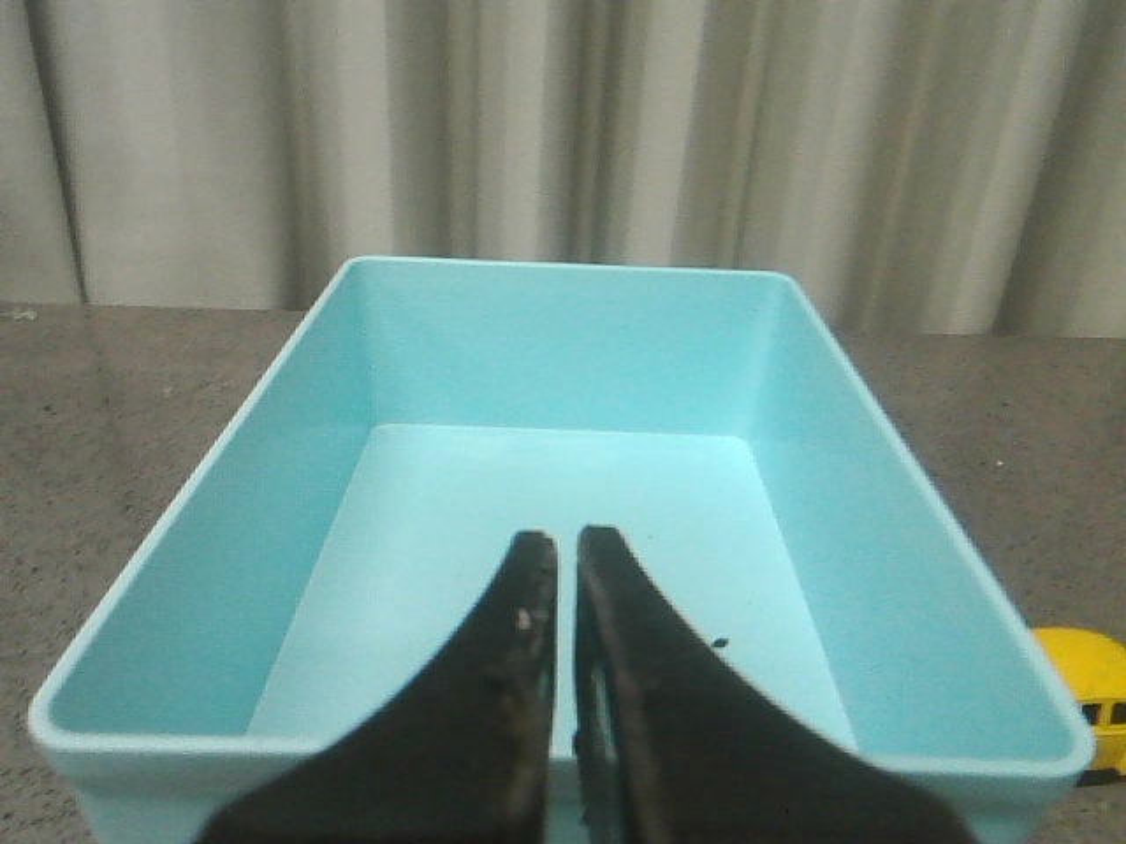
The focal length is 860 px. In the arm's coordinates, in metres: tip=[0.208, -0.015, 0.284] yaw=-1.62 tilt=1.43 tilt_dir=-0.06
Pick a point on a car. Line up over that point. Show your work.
Car: pixel (1089, 683)
Spot straight below the gripper: below the picture
Error right in the picture ~ 0.202 m
Error up in the picture ~ 0.132 m
Picture right, in the arm's axes = (cos(yaw), sin(yaw)) = (cos(-1.62), sin(-1.62)) = (-0.049, -0.999)
Picture up, in the arm's axes = (-sin(yaw), cos(yaw)) = (0.999, -0.049)
Move = error right * picture right + error up * picture up = 0.202 * (-0.049, -0.999) + 0.132 * (0.999, -0.049) = (0.122, -0.208) m
New position = tip + move = (0.208, -0.015) + (0.122, -0.208) = (0.330, -0.223) m
Distance to move = sqrt(0.122**2 + (-0.208)**2) = 0.241 m
Lined up before moving (within 0.02 m)? 0.241 >= 0.02, so no
